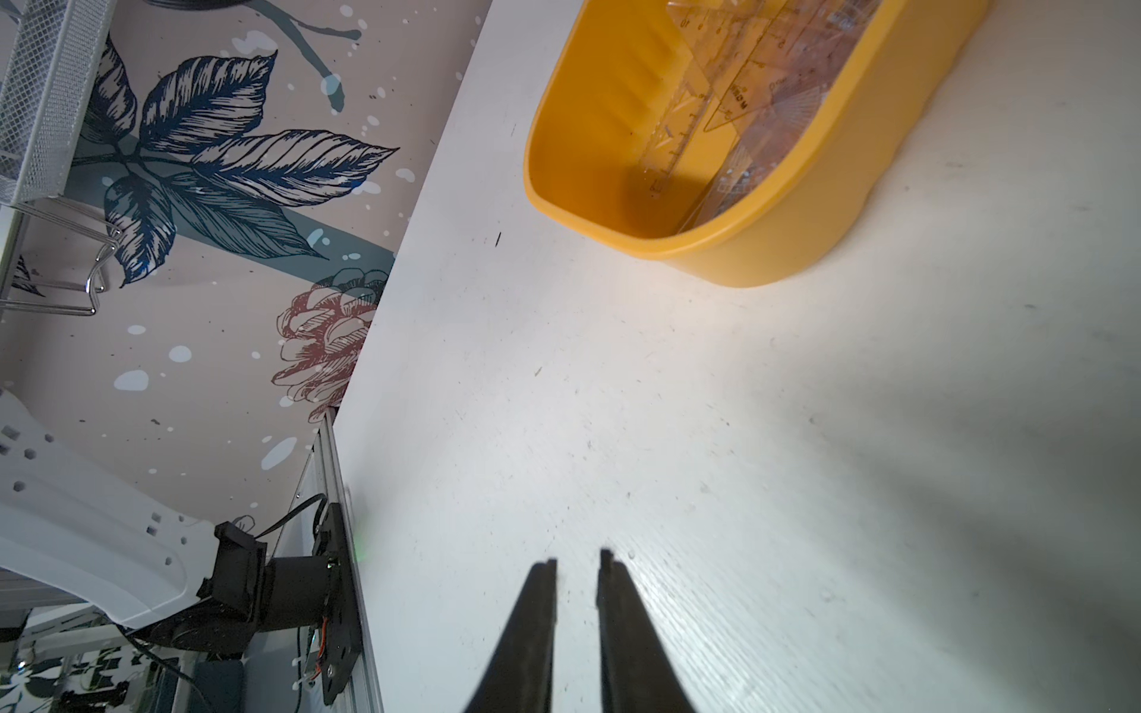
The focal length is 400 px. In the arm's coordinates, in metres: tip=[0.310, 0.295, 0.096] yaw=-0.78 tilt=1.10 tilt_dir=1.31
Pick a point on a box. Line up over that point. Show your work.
Box: pixel (772, 240)
Going straight down, the gripper lands at: (730, 570)
Gap right in the picture ~ 0.048 m
Gap up in the picture ~ 0.092 m
Picture right, in the arm's axes = (cos(yaw), sin(yaw)) = (cos(-0.78), sin(-0.78)) = (0.711, -0.703)
Picture up, in the arm's axes = (-sin(yaw), cos(yaw)) = (0.703, 0.711)
Move = gap right * picture right + gap up * picture up = 0.048 * (0.711, -0.703) + 0.092 * (0.703, 0.711) = (0.099, 0.032) m
Target = tip + move = (0.310, 0.295) + (0.099, 0.032) = (0.409, 0.327) m
Length of the move = sqrt(0.099**2 + 0.032**2) = 0.104 m
Lined up before the move (within 0.02 m)? 0.104 >= 0.02, so no
